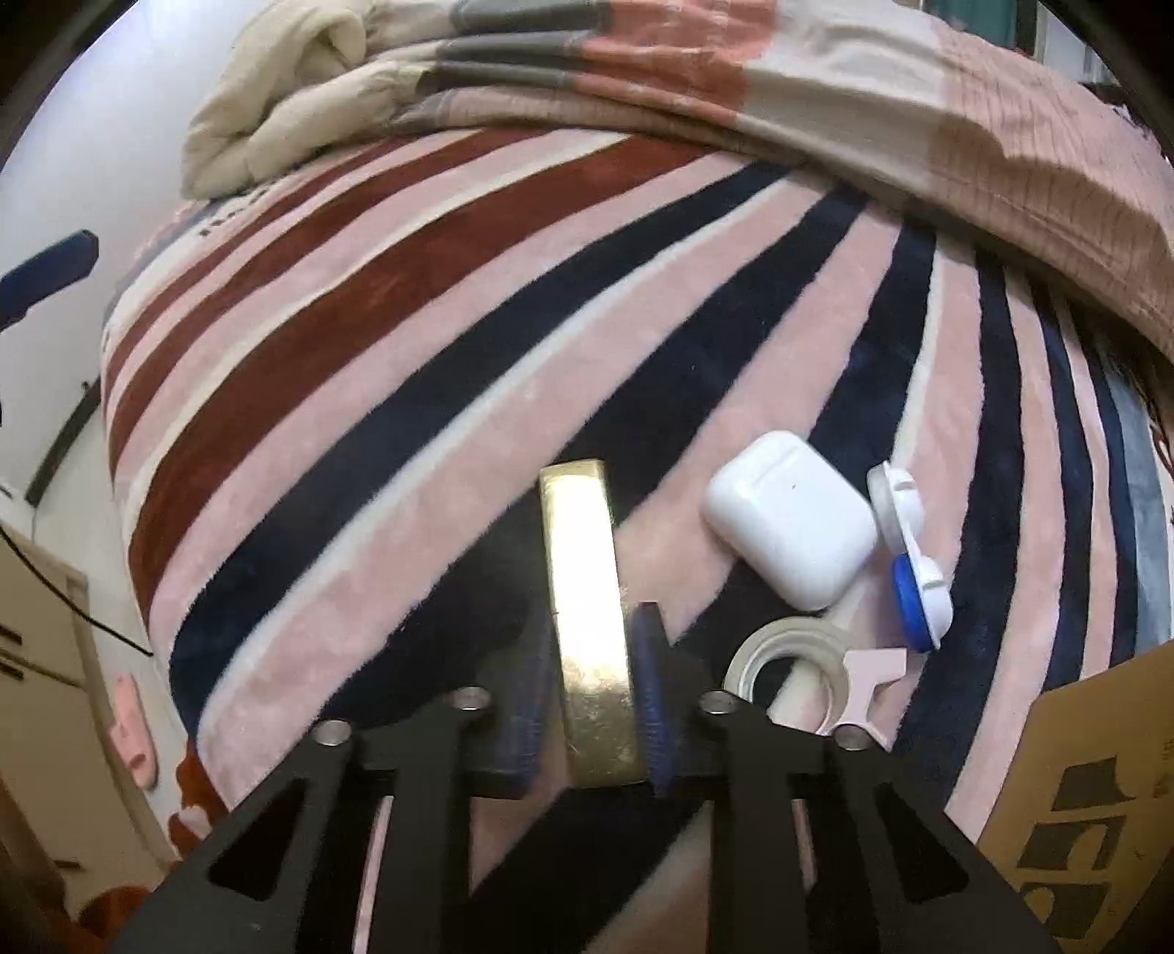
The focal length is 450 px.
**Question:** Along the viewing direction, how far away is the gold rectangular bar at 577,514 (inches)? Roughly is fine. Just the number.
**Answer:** 5

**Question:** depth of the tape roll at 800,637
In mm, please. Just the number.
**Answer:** 110

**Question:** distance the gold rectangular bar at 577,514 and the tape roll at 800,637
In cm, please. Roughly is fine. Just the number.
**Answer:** 7

